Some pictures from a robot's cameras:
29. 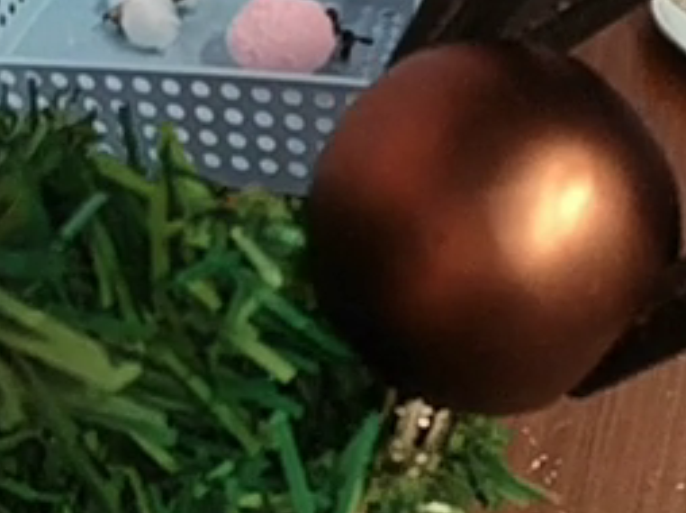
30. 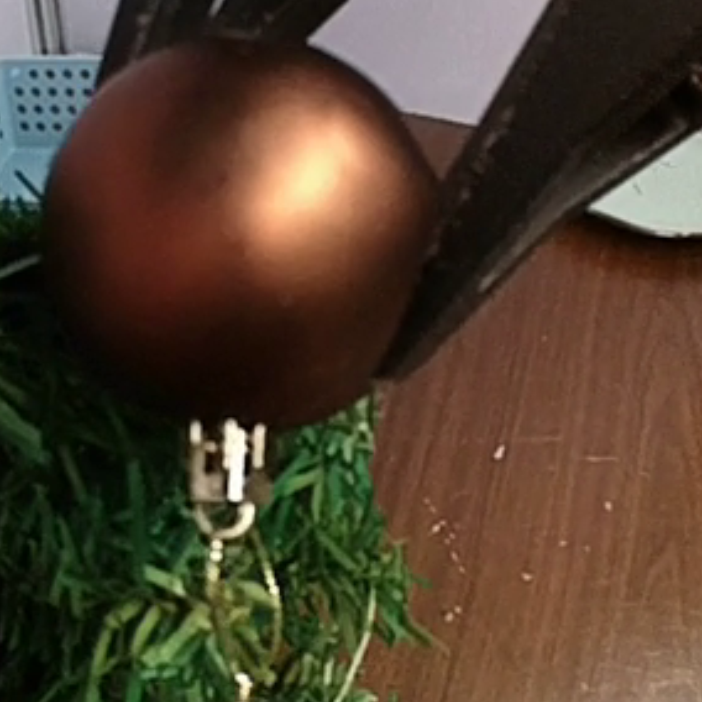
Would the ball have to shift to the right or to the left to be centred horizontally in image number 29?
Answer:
left
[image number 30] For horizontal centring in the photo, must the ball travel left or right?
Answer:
right
